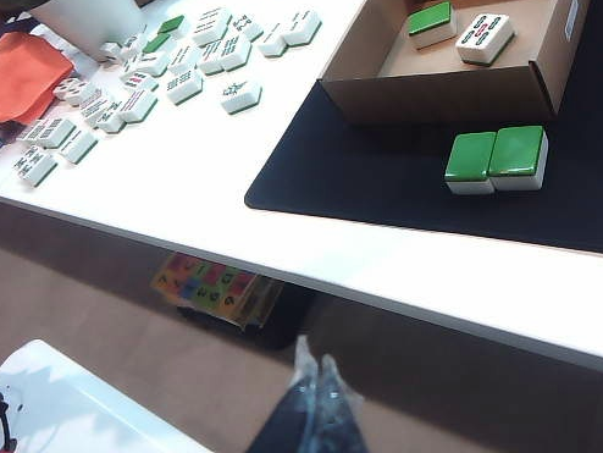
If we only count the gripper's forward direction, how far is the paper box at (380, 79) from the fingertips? 365 millimetres
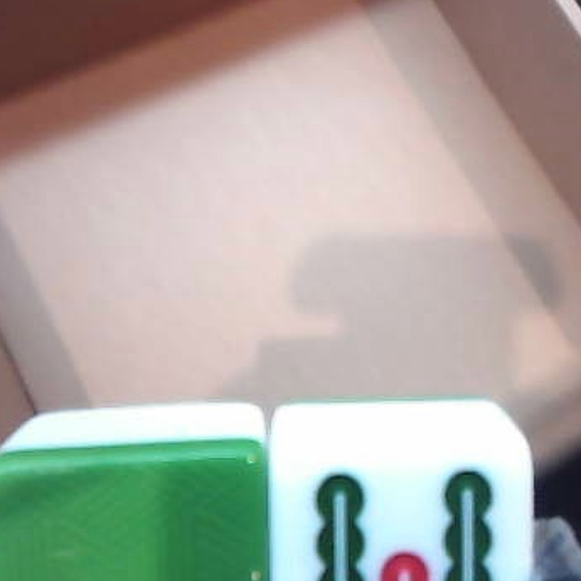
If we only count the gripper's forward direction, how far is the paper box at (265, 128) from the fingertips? 196 millimetres
